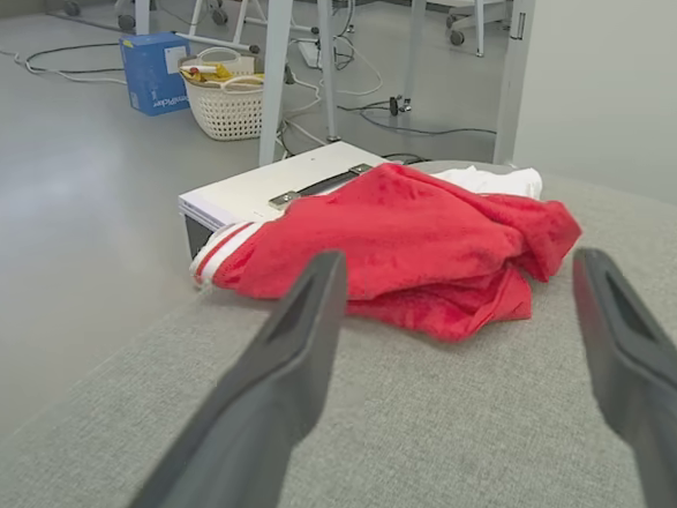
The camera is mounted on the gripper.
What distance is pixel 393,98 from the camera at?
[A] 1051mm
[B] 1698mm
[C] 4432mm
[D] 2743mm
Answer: [B] 1698mm
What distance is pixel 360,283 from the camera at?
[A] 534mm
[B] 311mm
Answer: [B] 311mm
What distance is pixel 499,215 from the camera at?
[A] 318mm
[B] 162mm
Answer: [A] 318mm
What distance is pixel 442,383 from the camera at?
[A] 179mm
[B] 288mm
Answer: [B] 288mm
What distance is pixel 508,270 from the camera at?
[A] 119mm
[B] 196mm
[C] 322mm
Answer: [C] 322mm
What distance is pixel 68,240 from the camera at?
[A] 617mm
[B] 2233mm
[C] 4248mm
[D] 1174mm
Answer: [D] 1174mm
